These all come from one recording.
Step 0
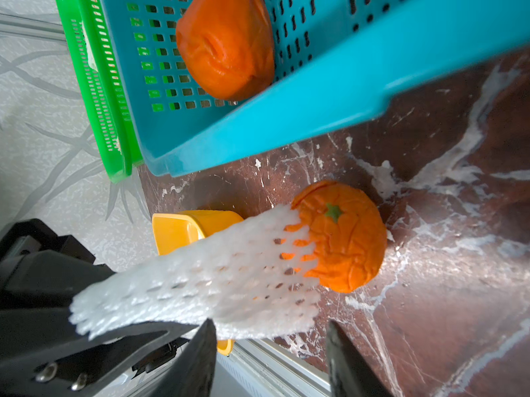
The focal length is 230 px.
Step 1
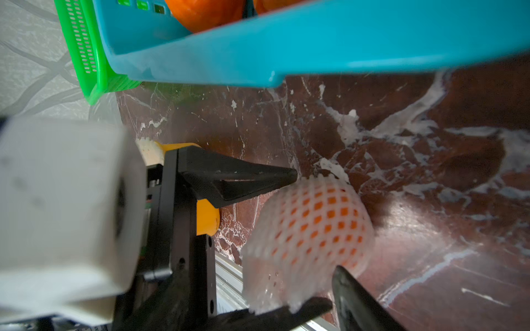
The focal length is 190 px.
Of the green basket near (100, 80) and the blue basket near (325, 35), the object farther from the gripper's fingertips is the green basket.
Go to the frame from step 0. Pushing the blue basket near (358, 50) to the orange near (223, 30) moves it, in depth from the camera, farther
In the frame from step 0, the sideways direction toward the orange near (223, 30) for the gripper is left.
